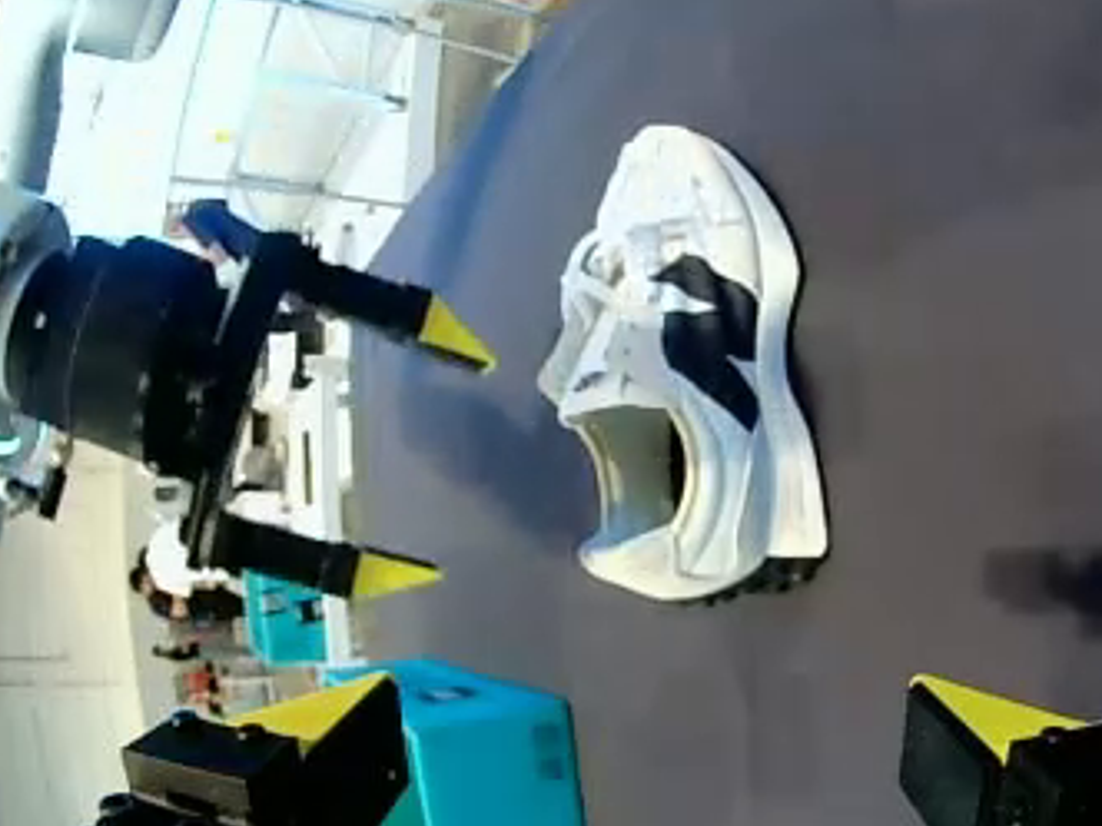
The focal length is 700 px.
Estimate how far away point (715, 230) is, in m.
0.373
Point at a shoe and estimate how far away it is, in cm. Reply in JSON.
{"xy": [672, 376], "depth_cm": 33.9}
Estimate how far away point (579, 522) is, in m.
0.554
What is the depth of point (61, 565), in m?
5.652
